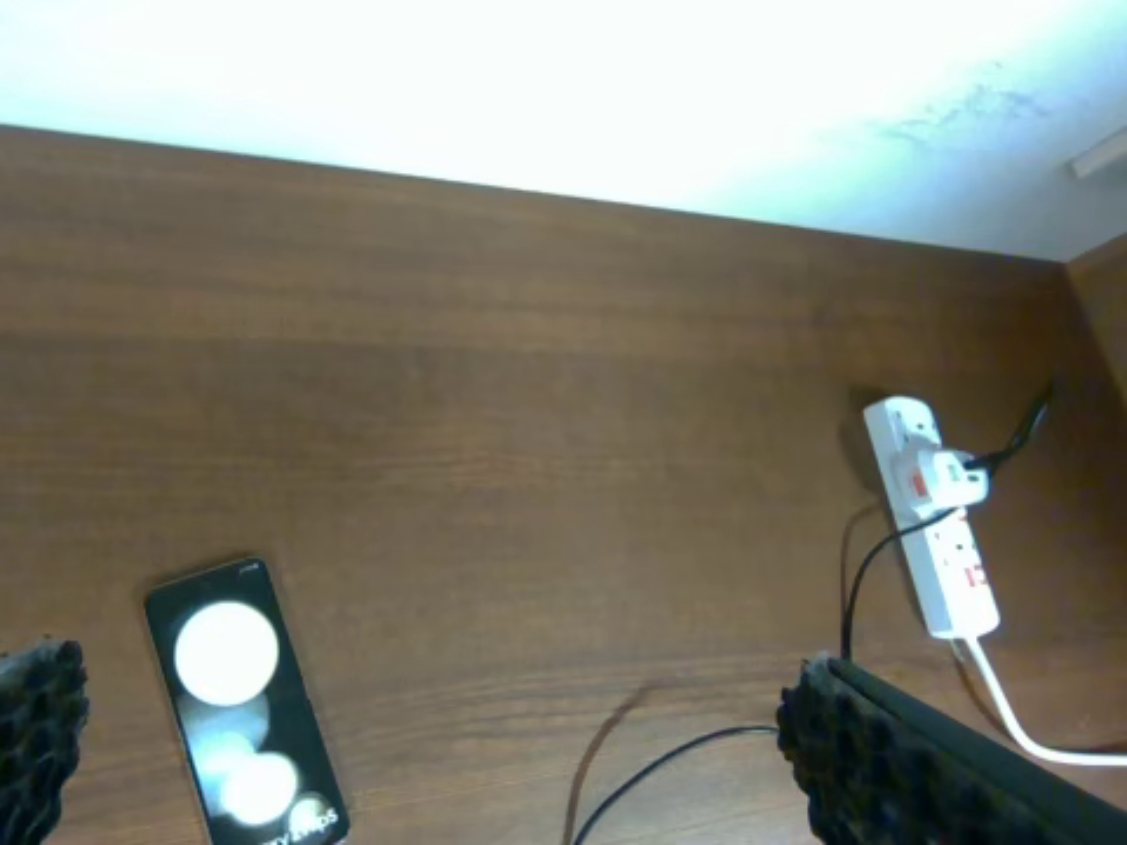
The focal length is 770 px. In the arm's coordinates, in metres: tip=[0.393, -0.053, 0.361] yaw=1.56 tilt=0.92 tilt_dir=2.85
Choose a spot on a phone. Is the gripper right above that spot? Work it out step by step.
Phone: pixel (245, 712)
Spot straight below the gripper: (219, 738)
Offset right in the picture ≈ 0.013 m
Offset up in the picture ≈ 0.014 m
Picture right, in the arm's axes = (cos(yaw), sin(yaw)) = (cos(1.56), sin(1.56)) = (0.011, 1.000)
Picture up, in the arm's axes = (-sin(yaw), cos(yaw)) = (-1.000, 0.011)
Move = offset right × picture right + offset up × picture up = 0.013 × (0.011, 1.000) + 0.014 × (-1.000, 0.011) = (-0.014, 0.013) m
New position = tip + move = (0.393, -0.053) + (-0.014, 0.013) = (0.379, -0.040) m
Distance to move = √((-0.014)² + 0.013²) = 0.019 m
Lined up (within 0.02 m)? 0.019 < 0.02, so yes
